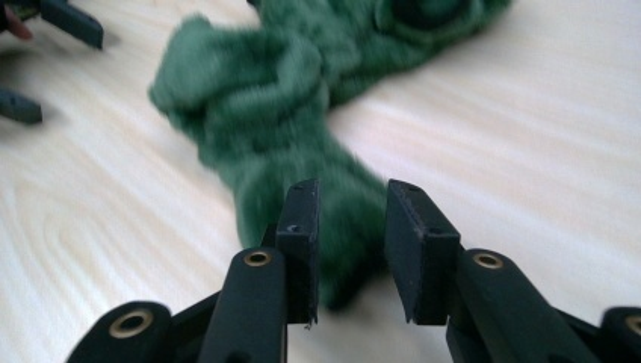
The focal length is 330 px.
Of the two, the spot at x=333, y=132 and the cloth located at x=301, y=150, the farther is the spot at x=333, y=132.
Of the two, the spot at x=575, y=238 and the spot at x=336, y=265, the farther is the spot at x=575, y=238.
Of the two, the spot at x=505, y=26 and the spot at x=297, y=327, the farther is the spot at x=505, y=26.
